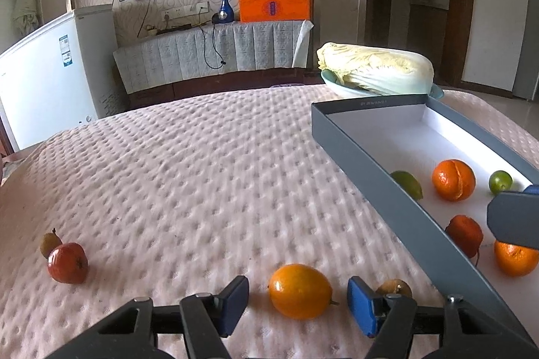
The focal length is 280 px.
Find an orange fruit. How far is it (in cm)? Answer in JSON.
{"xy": [300, 291], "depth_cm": 14.3}
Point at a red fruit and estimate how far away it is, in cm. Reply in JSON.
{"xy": [68, 263], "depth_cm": 15.3}
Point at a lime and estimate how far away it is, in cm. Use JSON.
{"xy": [500, 180], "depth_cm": 21.8}
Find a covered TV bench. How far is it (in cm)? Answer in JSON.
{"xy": [213, 53], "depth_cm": 137.8}
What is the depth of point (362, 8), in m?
1.573
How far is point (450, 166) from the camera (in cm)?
21.1
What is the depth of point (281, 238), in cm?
20.3
